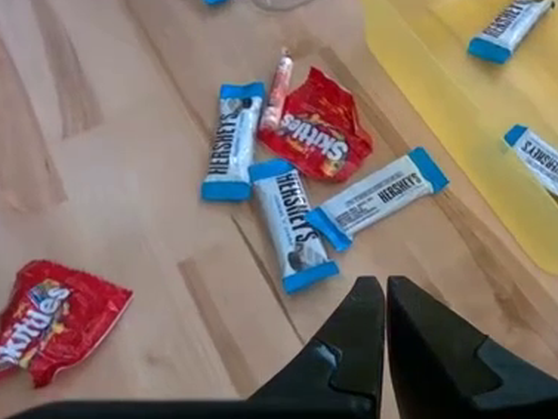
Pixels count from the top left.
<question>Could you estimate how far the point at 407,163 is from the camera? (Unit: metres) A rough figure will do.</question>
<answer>About 0.31 metres.</answer>
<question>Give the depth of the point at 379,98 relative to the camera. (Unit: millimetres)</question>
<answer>About 354 millimetres.</answer>
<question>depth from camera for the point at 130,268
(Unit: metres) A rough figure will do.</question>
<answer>About 0.31 metres.</answer>
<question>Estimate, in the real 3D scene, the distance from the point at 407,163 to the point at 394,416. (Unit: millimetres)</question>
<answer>About 158 millimetres.</answer>
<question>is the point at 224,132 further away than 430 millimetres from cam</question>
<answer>No.</answer>
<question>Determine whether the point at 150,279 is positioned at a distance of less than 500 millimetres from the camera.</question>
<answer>Yes.</answer>
